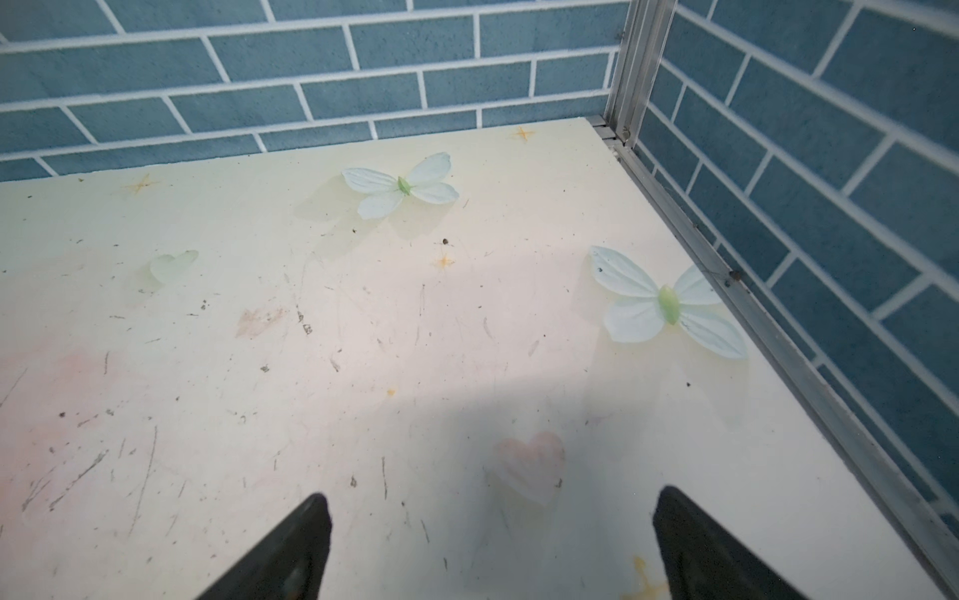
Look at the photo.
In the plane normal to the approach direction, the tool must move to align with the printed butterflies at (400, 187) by 0.077 m left and 0.044 m up.
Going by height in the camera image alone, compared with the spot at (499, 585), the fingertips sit higher.
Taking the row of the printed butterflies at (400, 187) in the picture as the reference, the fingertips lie below it.
